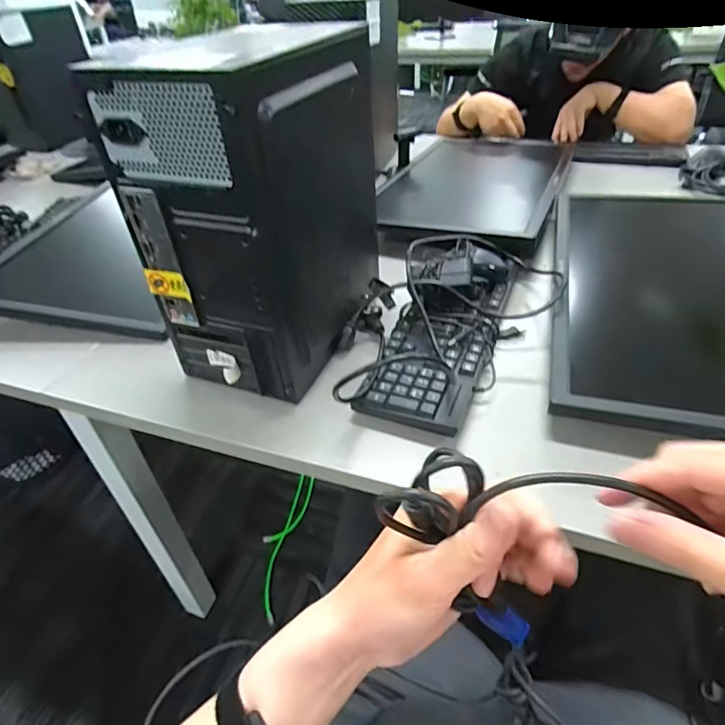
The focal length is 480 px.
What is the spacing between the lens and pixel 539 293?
776mm

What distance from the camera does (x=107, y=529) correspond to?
4.293 feet

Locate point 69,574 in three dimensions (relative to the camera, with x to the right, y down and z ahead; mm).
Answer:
(-750, 542, 1234)

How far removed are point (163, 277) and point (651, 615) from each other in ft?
2.189

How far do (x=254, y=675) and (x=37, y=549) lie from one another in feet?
4.367

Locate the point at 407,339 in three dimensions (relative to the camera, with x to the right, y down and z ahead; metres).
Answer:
(0.058, -0.030, 0.630)

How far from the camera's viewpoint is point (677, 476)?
0.223 m

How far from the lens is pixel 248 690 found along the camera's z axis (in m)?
0.287

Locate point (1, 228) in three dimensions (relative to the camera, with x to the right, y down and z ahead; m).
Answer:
(-0.762, -0.282, 1.017)

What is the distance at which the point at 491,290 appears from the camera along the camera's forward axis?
0.707 meters

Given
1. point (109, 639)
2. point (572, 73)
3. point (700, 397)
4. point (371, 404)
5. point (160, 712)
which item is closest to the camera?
point (160, 712)

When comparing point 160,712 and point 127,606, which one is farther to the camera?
point 127,606

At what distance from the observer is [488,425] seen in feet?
1.811

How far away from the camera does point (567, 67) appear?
1276mm

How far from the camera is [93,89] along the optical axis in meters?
0.421

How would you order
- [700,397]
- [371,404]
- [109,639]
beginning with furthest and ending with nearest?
1. [109,639]
2. [700,397]
3. [371,404]

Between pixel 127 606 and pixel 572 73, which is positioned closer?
pixel 127 606

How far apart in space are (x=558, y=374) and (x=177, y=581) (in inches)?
35.22

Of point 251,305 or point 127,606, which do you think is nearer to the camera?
point 251,305

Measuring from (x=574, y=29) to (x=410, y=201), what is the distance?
1.652 feet

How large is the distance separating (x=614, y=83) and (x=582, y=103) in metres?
0.088

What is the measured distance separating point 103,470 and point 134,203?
1.566ft

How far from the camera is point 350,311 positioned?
656mm
